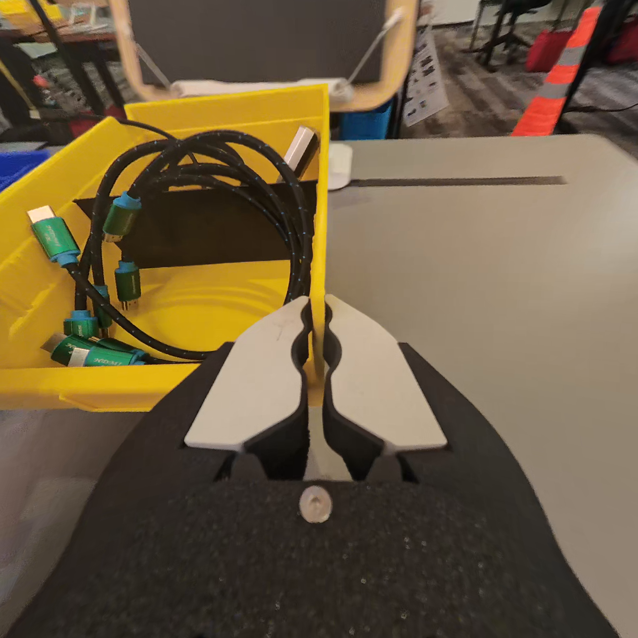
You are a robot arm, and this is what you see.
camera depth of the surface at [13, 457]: 8.1 in.
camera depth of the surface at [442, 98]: 70.4 in.
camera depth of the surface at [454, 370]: 9.2 in.
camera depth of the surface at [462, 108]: 95.2 in.
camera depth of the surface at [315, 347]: 4.9 in.
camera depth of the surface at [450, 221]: 14.2 in.
